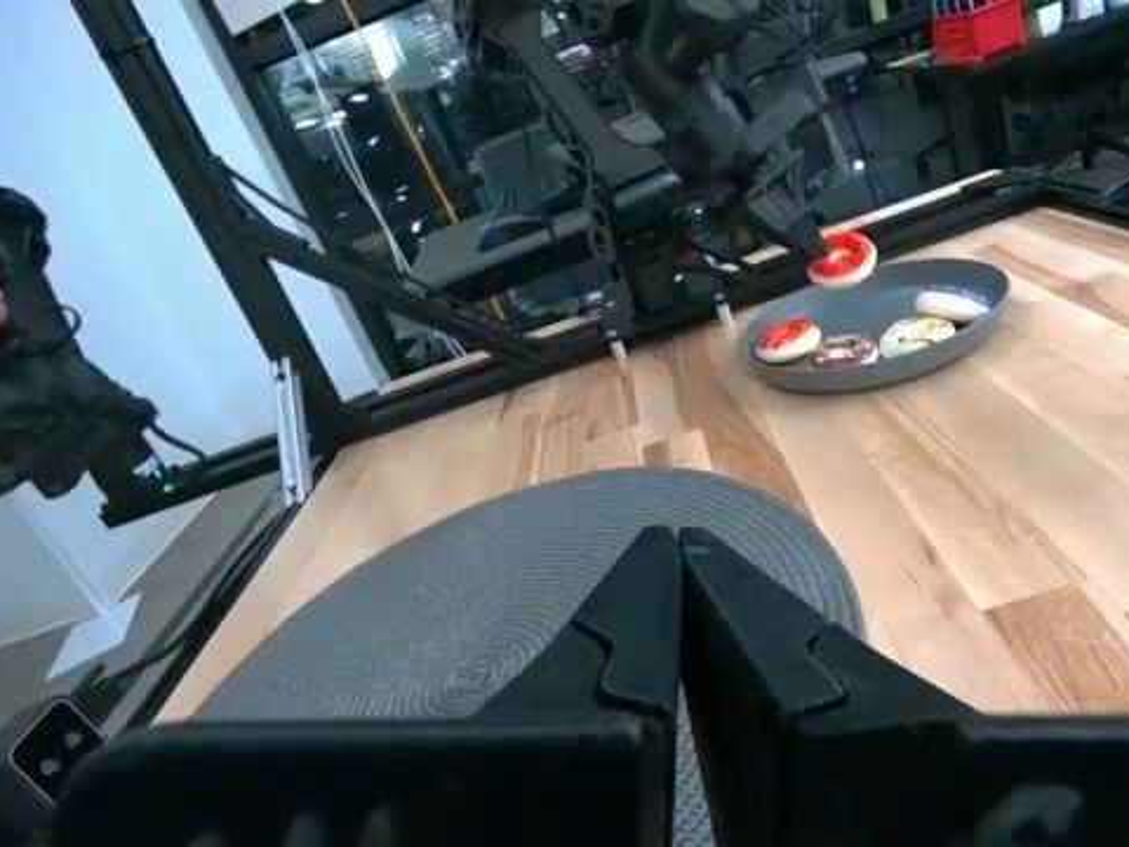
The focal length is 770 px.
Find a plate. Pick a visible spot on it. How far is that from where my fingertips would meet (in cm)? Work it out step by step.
Where the fingertips would meet: pixel (683, 558), depth ≈ 10.9 cm
Plate: pixel (866, 307), depth ≈ 61.7 cm
Forward = object depth - fingertip depth = 61.7 - 10.9 = 50.8 cm
Right of the fingertips ≈ 19.7 cm
Down from the fingertips ≈ -11.7 cm
Distance = √(forward² + right² + down²) = √(50.8² + 19.7² + (-11.7)²) = 55.7 cm
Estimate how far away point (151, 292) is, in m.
2.966
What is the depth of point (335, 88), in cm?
354.9
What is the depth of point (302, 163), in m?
3.687
